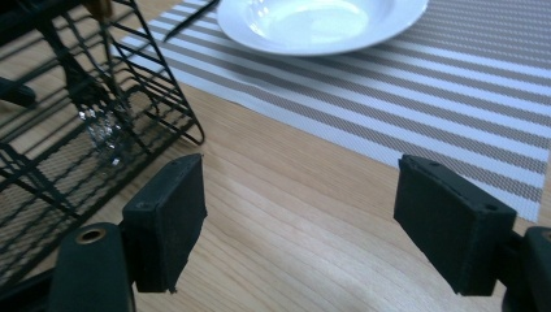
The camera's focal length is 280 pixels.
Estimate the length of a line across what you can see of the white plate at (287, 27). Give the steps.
Real span ~ 16.9 cm
Edges: (221, 27), (407, 27)
Apparent span = 407 - 221 = 186 px
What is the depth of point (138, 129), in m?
0.259
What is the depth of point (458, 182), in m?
0.078
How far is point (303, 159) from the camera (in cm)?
21.0
